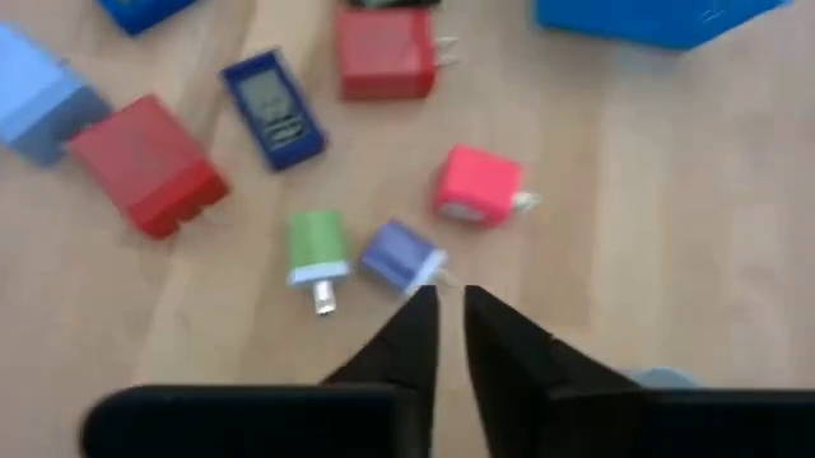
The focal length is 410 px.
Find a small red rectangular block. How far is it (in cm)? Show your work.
Location: (481, 177)
Edges: (441, 176), (513, 196)
Size in the image = √((513 - 441)² + (196 - 176)²) = 75 px
Physical size ≈ 4.1 cm
Distance = focal length · physical size / size in the image = 410 · 4.1 / 75 = 22.4 cm
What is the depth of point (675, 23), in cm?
26.6
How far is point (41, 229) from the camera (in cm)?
20.8
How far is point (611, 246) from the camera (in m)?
0.264
